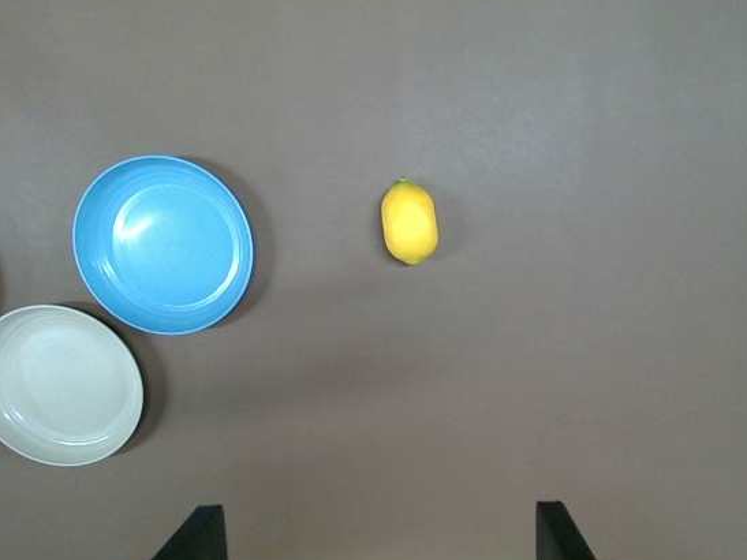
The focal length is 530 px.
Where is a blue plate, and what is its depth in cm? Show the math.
Position in the image: (163, 241)
Opposite edges: (74, 245), (251, 245)
Span in the image = 251 - 74 = 177 px
Real span ~ 19.6 cm
Depth = focal length * real span / span in the image = 530 * 19.6 / 177 = 58.7 cm
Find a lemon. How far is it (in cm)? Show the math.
Position in the image: (409, 220)
Opposite edges: (403, 177), (415, 264)
Span in the image = sqrt((415 - 403)**2 + (264 - 177)**2) = 88 px
Real span ~ 9.4 cm
Depth = focal length * real span / span in the image = 530 * 9.4 / 88 = 56.6 cm
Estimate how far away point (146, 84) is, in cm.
57.1
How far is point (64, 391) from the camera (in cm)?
63.3
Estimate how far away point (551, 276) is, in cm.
62.2
